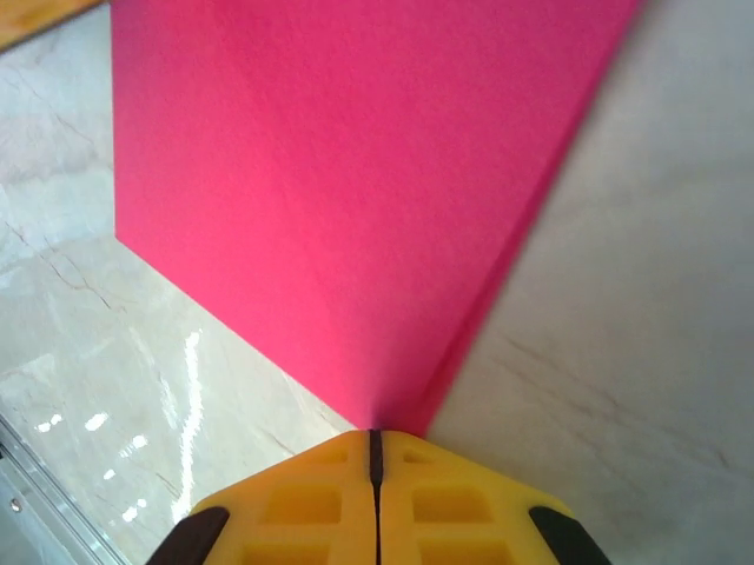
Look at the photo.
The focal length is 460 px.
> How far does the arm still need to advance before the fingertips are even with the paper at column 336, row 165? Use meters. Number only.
0.009
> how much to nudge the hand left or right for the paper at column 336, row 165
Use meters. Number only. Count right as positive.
-0.007
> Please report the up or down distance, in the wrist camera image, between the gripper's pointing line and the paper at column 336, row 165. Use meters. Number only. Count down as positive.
-0.056
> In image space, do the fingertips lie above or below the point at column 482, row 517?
above
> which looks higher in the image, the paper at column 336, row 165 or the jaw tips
the paper at column 336, row 165
